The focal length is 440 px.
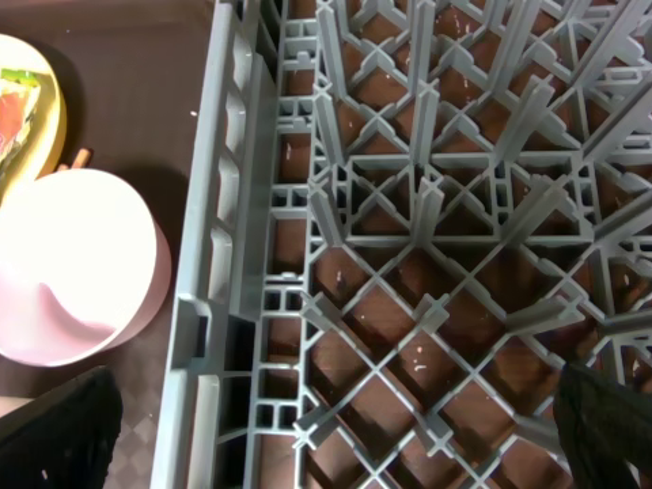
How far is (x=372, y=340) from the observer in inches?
10.72

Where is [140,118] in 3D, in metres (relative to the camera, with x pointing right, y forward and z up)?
(-0.142, 0.338, 0.097)

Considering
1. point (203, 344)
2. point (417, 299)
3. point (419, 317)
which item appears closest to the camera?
point (203, 344)

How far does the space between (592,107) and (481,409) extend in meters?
0.205

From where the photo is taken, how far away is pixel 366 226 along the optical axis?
0.284 meters

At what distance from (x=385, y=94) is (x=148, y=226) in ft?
0.596

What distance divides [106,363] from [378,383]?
177mm

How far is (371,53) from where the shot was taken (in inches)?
12.01

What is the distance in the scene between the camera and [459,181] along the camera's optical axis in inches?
11.19

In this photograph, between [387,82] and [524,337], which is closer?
[524,337]

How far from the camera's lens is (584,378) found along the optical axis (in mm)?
89

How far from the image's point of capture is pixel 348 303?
0.272 metres

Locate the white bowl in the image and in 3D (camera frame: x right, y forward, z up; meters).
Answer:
(68, 265), at (-0.176, 0.301, -0.014)

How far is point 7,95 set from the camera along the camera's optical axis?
341 mm

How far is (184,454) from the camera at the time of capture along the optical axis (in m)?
0.177

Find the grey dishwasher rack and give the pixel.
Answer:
(442,204)

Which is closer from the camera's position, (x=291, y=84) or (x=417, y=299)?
(x=417, y=299)

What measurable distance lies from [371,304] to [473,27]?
21.1 centimetres

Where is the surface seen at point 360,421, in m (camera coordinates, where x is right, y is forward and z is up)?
(0.021, 0.260, -0.104)
